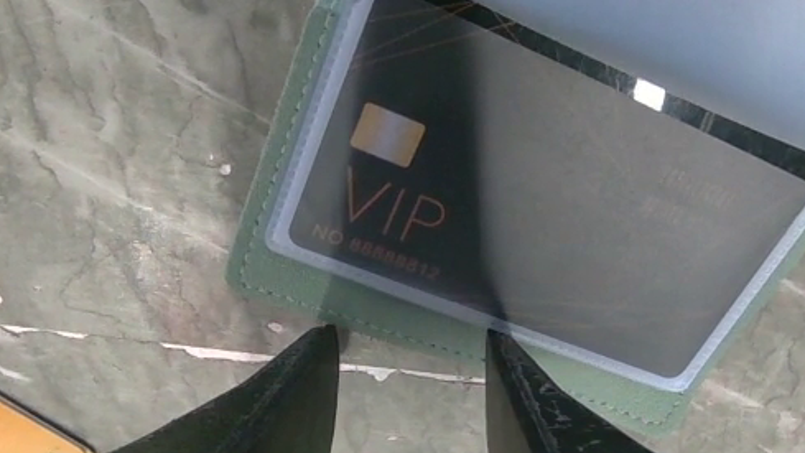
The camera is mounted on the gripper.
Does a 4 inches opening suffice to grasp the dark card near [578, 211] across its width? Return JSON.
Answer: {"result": true}
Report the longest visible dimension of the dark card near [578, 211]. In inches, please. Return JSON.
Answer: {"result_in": 3}
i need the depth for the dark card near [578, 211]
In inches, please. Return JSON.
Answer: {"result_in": 5}
